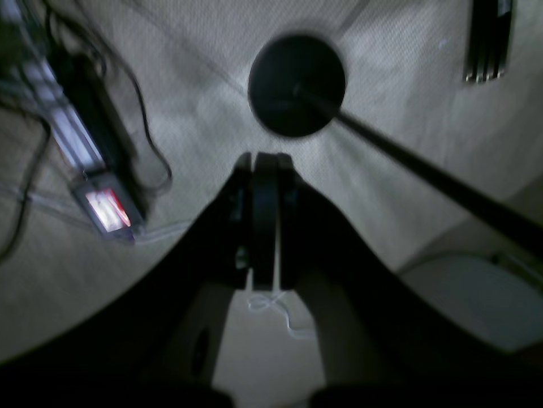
Measured from the camera, the farther of point (x=536, y=104) and point (x=46, y=101) is point (x=536, y=104).
The z-distance from the camera to point (x=60, y=144) is 0.63 meters.
The estimated distance from point (x=204, y=190) to point (x=363, y=69) is 0.50 meters.
Comparing point (x=47, y=214) with point (x=537, y=102), the nearer to the camera is point (x=47, y=214).
From where the picture was taken, point (x=363, y=69) is about 0.76 meters away.
Point (x=204, y=190) lies at roughly 0.81 meters from the camera.
